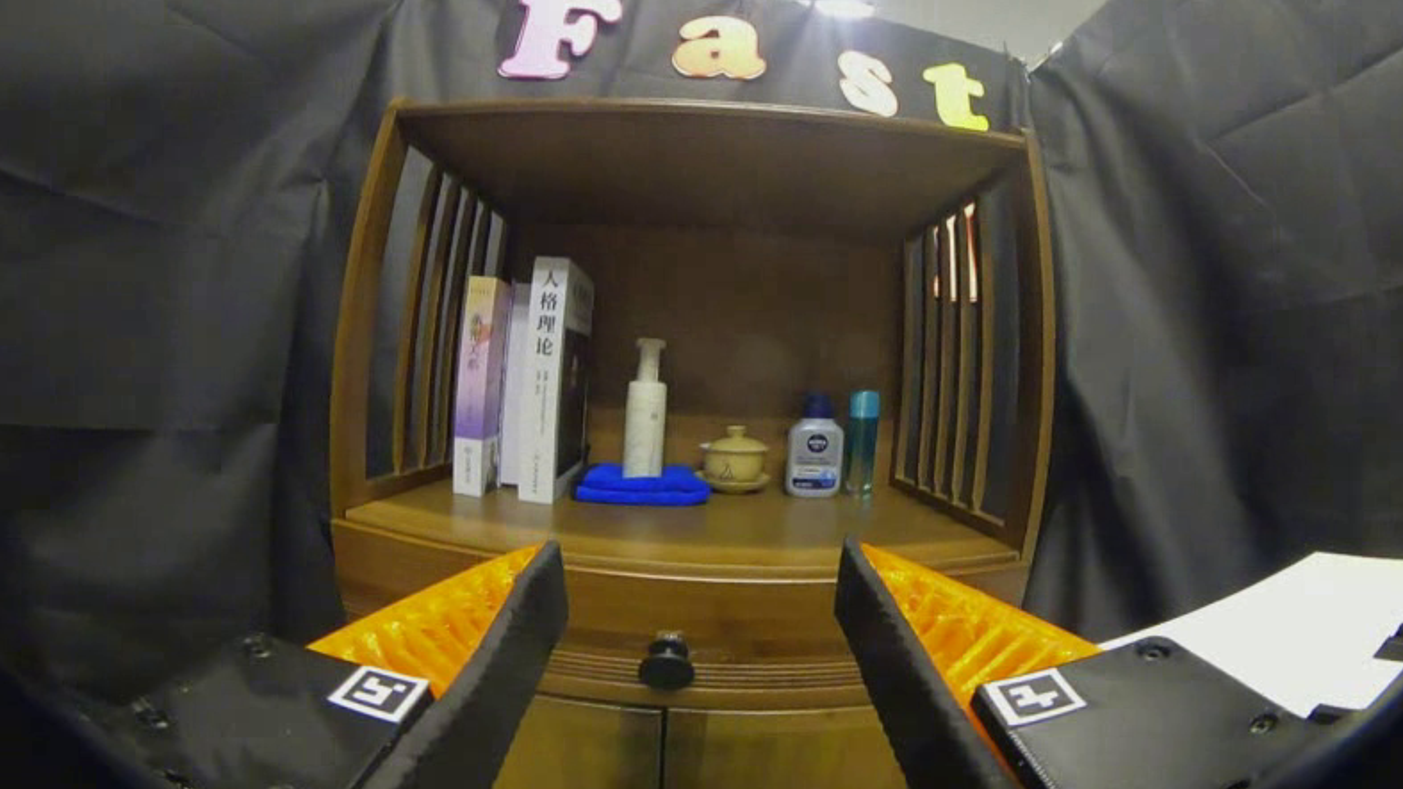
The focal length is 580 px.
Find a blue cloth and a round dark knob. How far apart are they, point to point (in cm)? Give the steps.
Blue cloth: pixel (678, 488), depth ≈ 56.7 cm
Round dark knob: pixel (671, 672), depth ≈ 31.2 cm
Offset across the image ≈ 6.7 cm
Depth offset = 56.7 - 31.2 = 25.5 cm
Distance = √(offset across the image² + depth offset²) = √(6.7² + 25.5²) = 26.4 cm
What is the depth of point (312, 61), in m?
0.877
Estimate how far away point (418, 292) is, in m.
0.500
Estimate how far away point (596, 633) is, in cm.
34.9
